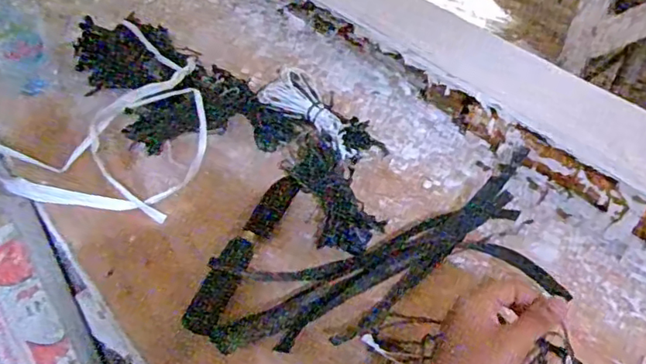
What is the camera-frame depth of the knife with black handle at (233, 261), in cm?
52.3
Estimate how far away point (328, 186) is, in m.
0.552
